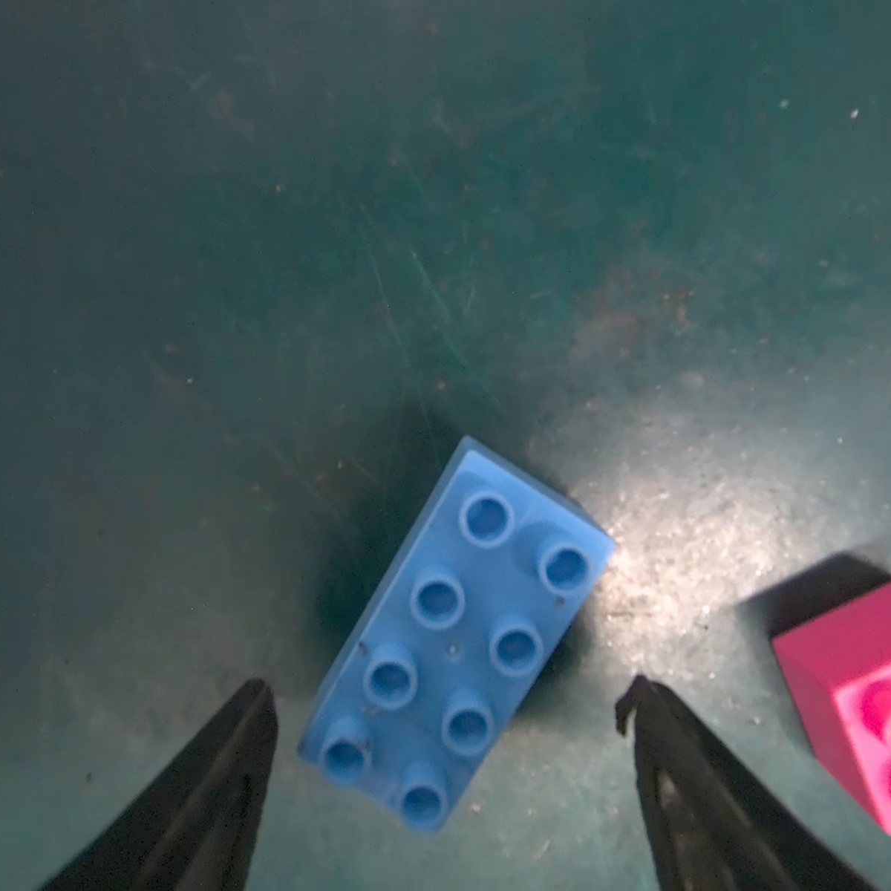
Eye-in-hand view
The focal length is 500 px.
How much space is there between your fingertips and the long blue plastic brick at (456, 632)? 2.1 cm
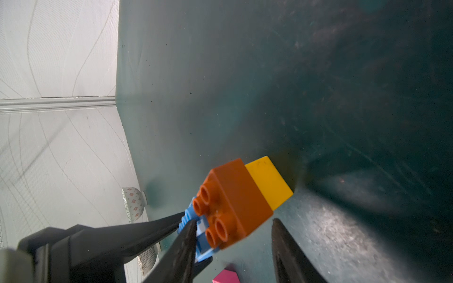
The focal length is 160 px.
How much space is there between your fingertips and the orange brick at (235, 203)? 3.0 cm
